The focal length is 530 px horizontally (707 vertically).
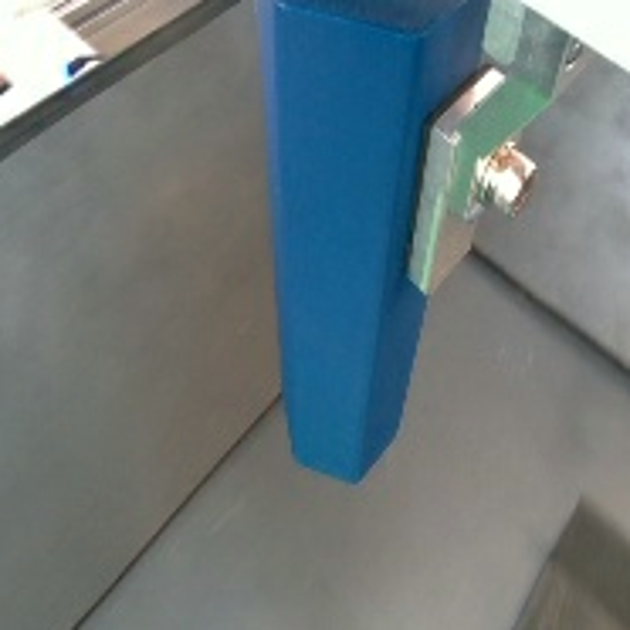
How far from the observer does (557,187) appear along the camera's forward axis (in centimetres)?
44.8

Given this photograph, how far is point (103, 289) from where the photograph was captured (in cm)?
35.6

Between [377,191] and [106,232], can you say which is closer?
[377,191]

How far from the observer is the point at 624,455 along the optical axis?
39.7 cm

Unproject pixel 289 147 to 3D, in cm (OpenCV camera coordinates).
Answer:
(-0.6, -2.8, 11.9)

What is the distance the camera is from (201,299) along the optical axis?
0.390 metres

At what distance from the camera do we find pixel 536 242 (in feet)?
1.497

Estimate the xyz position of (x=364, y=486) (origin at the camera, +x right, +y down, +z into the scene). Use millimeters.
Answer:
(37, 95, 395)

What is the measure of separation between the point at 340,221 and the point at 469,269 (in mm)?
384

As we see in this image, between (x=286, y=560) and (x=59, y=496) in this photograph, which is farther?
(x=286, y=560)

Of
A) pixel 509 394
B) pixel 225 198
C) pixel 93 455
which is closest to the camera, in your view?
pixel 93 455

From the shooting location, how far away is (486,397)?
1.392 ft

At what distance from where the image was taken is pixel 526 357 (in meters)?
0.440

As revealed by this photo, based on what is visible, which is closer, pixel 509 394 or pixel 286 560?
pixel 286 560

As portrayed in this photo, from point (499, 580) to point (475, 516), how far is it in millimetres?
36

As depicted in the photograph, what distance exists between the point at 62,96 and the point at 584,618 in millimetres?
431

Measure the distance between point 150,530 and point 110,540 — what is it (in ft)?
0.087

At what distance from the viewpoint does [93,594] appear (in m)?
0.356

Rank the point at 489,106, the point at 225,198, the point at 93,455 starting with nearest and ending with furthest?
the point at 489,106 → the point at 93,455 → the point at 225,198

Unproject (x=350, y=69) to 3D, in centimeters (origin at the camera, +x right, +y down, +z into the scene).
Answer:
(0.7, -3.6, 10.2)

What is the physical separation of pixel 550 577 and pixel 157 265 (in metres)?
0.312

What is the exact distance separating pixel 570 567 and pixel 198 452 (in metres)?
0.264

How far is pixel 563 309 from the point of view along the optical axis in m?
0.444
